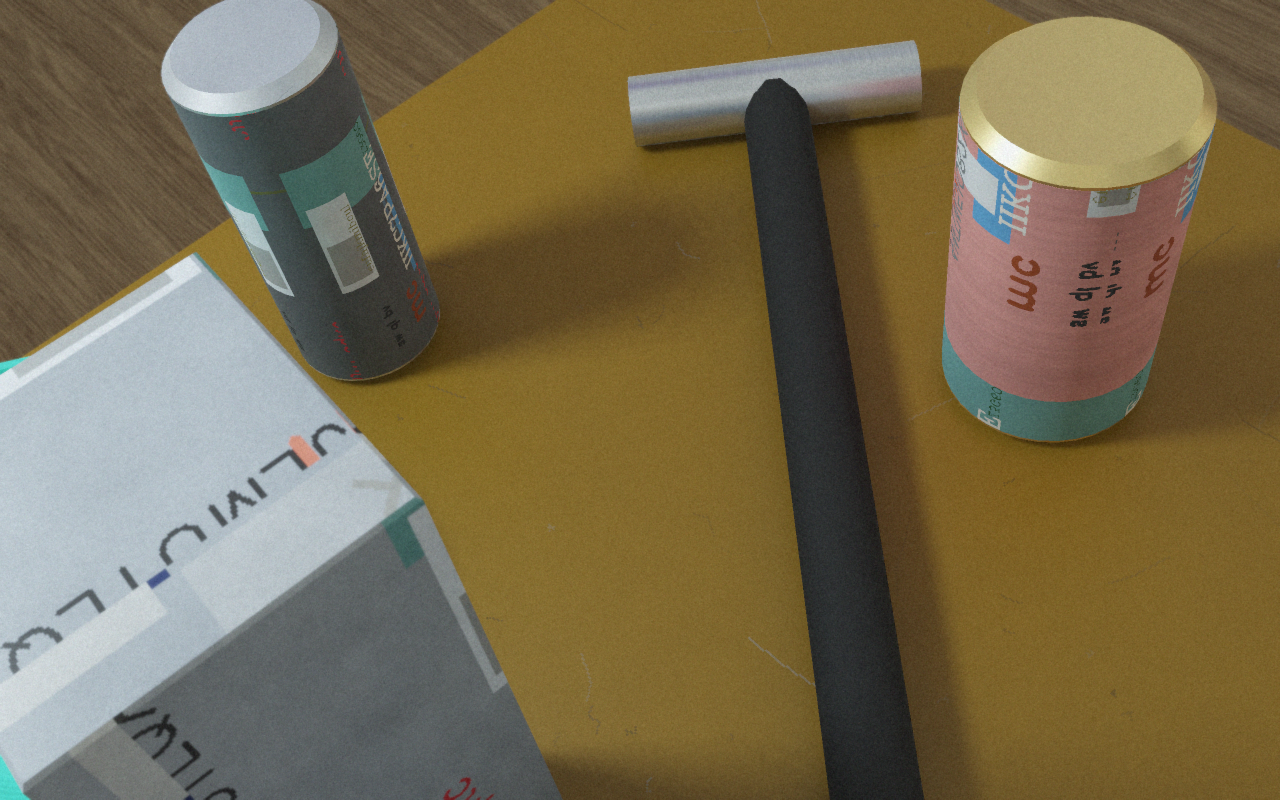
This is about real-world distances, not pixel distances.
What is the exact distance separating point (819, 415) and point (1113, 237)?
108mm

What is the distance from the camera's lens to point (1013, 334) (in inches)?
16.36

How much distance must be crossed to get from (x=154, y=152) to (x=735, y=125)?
1.693m

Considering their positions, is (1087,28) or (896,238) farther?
(896,238)

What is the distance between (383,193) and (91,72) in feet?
6.336

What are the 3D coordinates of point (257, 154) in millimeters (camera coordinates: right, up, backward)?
(-112, 72, -415)

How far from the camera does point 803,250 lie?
48.4 cm

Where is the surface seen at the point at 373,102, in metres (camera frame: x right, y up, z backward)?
(-0.385, 0.430, -2.052)

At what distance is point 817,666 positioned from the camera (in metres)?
0.400

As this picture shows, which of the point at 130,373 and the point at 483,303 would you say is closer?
the point at 130,373

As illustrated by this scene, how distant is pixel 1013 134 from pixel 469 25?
186.0cm

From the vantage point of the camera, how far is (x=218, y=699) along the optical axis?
204mm

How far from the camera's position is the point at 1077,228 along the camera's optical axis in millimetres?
373

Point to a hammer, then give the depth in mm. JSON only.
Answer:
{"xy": [815, 375], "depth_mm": 452}

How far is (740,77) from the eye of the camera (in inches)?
21.18

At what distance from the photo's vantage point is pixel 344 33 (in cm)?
215.5

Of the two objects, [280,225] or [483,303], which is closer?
[280,225]

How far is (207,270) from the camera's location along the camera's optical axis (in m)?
0.241
